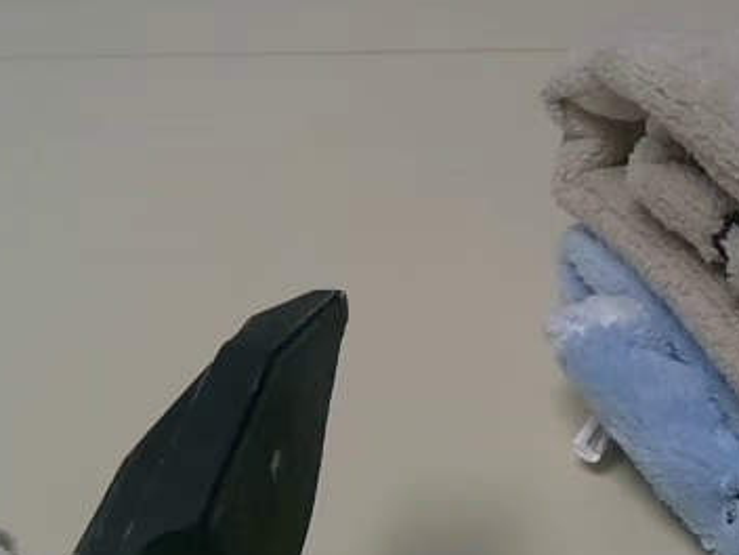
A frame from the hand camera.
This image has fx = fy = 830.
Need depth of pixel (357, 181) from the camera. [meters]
around 0.300 m
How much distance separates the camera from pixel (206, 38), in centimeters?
around 45.7 cm
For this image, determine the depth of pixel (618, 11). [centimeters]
around 45.2 cm
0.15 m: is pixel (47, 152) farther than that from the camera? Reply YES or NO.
YES
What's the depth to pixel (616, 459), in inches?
around 7.0 in
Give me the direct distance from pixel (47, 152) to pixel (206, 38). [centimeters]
around 14.4 cm
